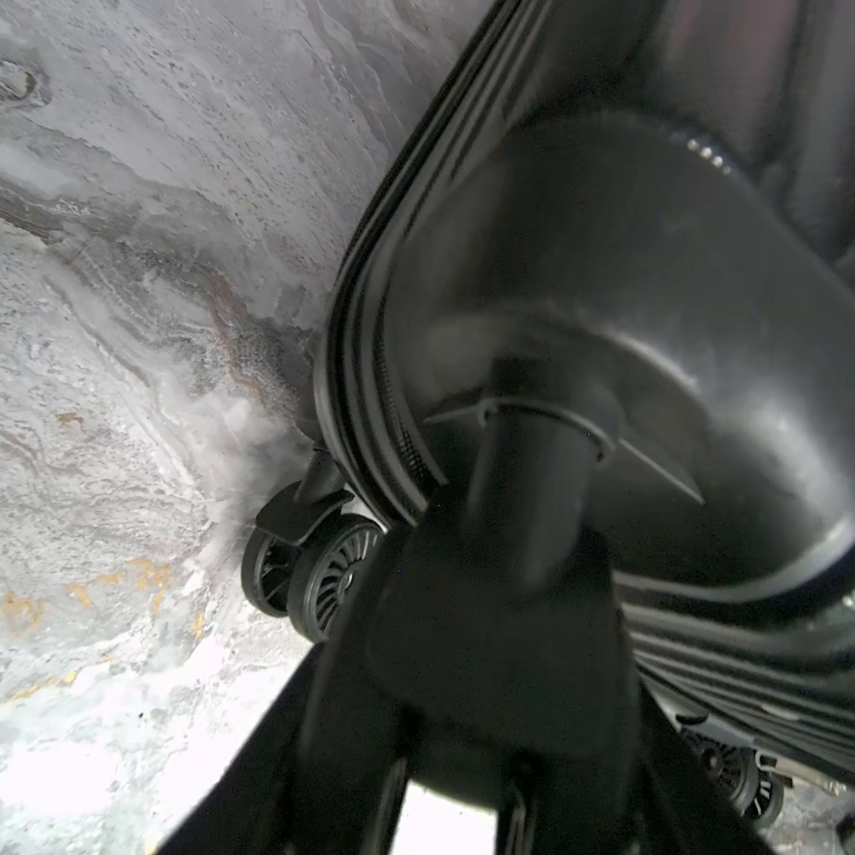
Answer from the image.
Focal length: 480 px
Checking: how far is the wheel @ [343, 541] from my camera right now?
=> Approx. 8.6 inches.
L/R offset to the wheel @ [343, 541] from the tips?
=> 2.3 inches left.
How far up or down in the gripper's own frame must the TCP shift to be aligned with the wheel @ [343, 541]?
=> 2.4 inches down.
